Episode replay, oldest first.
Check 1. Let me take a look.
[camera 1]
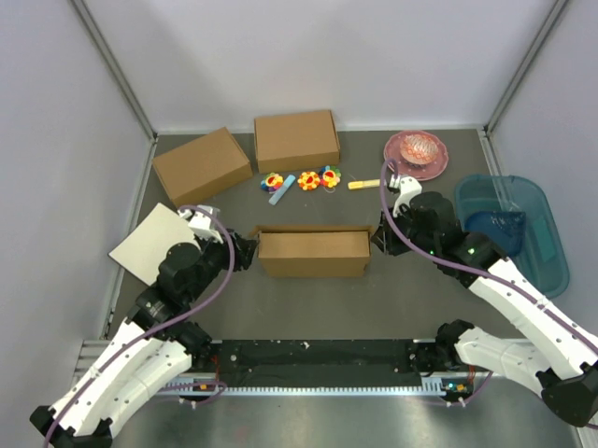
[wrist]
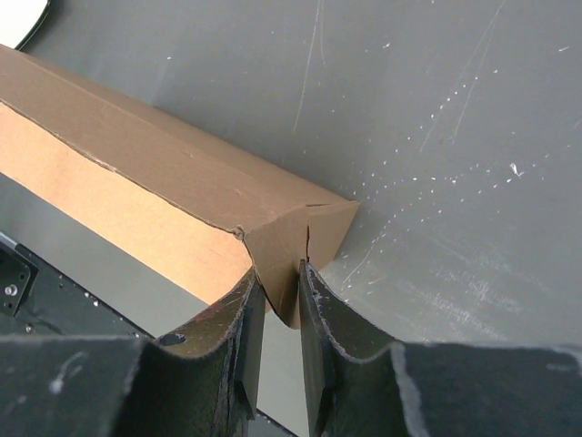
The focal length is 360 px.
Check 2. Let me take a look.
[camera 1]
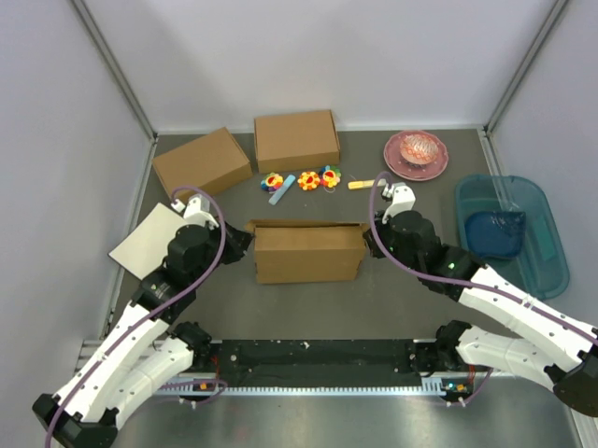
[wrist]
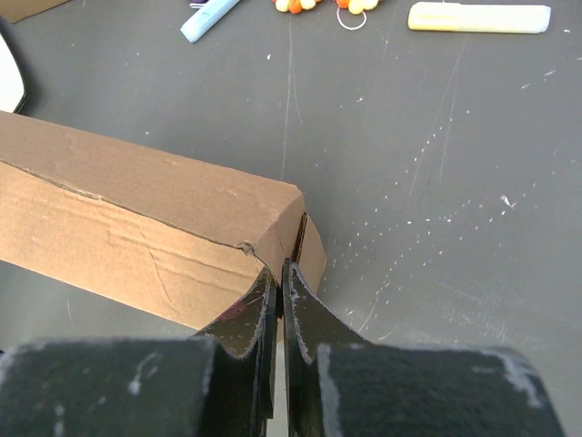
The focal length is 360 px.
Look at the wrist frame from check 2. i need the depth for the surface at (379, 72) 34.8 cm
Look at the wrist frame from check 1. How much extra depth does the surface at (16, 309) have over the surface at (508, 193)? 13.4 cm
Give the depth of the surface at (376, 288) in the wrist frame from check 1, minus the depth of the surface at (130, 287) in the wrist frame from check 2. 16.8 cm
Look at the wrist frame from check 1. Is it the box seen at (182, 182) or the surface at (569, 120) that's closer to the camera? the box seen at (182, 182)
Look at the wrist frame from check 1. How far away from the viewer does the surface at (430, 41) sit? 32.4 cm
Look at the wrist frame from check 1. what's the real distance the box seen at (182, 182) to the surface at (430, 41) 28.4 cm
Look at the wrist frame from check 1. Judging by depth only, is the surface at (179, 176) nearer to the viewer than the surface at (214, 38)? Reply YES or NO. YES
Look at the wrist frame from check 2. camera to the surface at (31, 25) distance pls 48.0 cm
